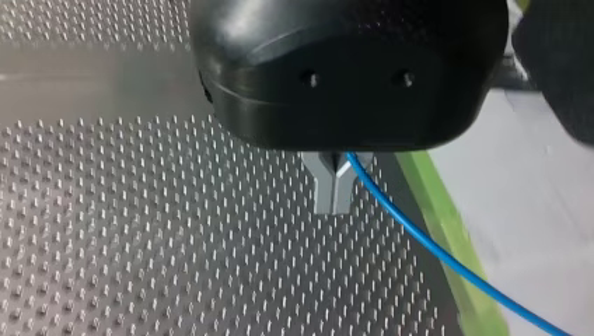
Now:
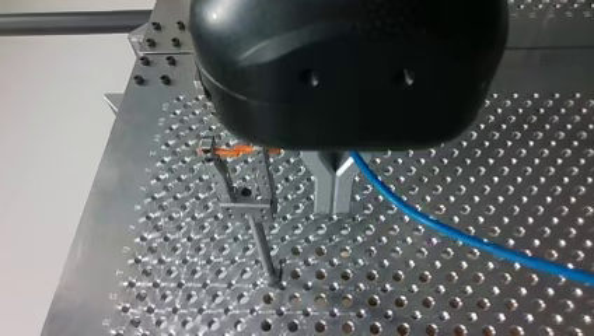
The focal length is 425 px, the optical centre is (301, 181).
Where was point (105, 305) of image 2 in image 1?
out of view
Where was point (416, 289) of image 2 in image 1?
out of view
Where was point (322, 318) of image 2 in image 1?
out of view
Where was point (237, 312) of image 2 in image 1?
out of view
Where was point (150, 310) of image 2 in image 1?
out of view
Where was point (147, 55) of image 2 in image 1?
out of view
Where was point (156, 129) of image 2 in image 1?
out of view
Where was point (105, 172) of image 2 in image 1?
out of view
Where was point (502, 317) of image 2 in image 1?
out of view
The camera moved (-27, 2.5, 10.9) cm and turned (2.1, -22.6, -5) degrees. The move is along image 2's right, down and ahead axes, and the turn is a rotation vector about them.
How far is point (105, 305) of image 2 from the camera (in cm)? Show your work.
Same point in image 1: out of view, so can't triangulate
Depth ≈ 33.3 cm
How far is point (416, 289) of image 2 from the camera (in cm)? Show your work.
Same point in image 1: out of view, so can't triangulate
Depth ≈ 32.8 cm
